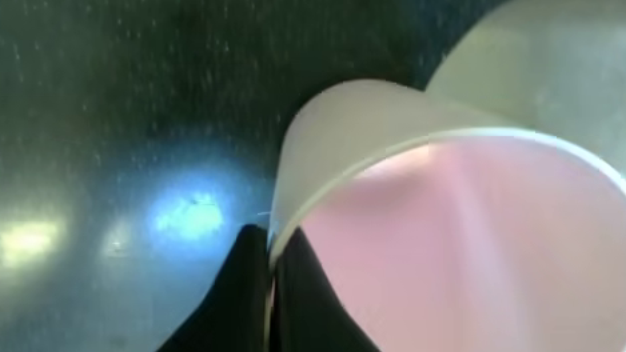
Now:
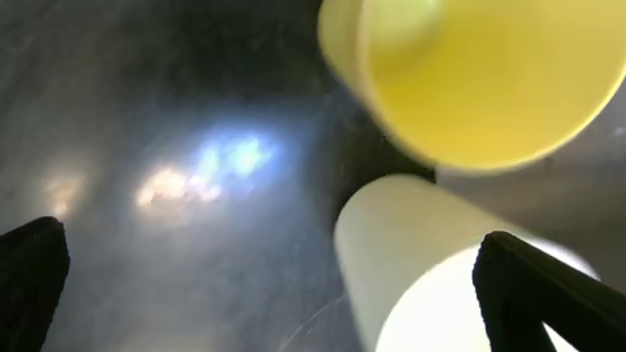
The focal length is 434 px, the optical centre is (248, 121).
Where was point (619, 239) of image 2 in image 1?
out of view
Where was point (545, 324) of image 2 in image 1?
on the gripper
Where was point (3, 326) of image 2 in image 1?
on the gripper
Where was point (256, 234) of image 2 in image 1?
out of view
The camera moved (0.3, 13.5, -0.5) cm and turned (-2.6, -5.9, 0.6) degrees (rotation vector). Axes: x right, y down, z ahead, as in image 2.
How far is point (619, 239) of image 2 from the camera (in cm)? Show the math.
Same point in image 1: out of view, so can't triangulate
Estimated depth ≈ 23.5 cm
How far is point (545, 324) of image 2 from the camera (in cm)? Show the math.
Same point in image 1: it moves with the camera, so can't triangulate
Estimated depth ≈ 6.6 cm
